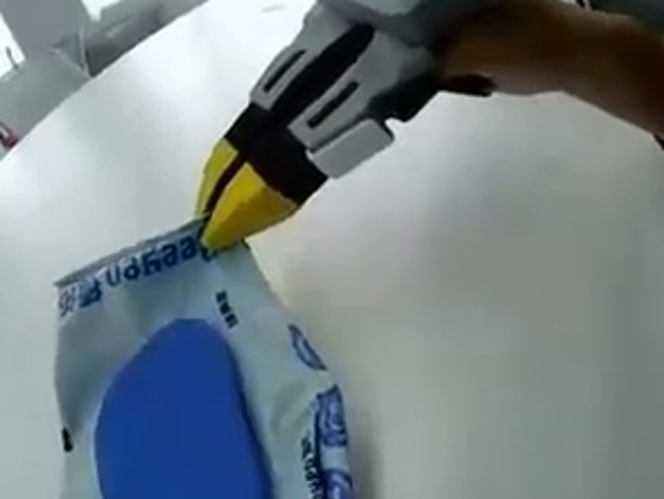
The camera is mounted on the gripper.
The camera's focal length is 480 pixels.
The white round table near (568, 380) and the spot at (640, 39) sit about seven inches from each other.
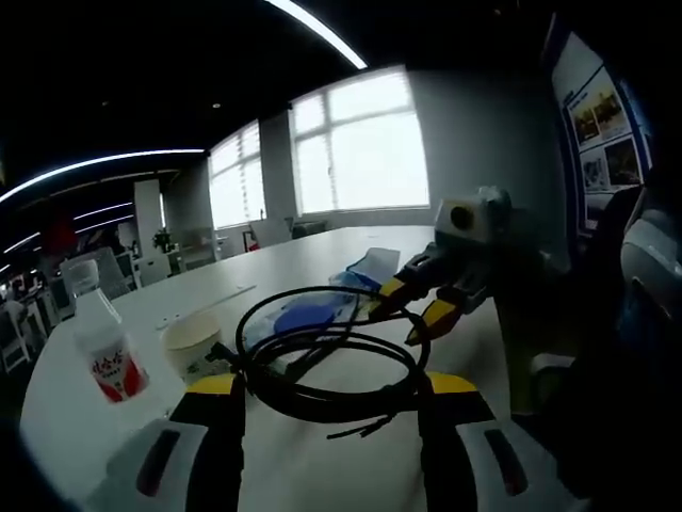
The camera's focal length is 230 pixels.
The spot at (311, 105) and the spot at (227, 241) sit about one hundred five inches from each other.
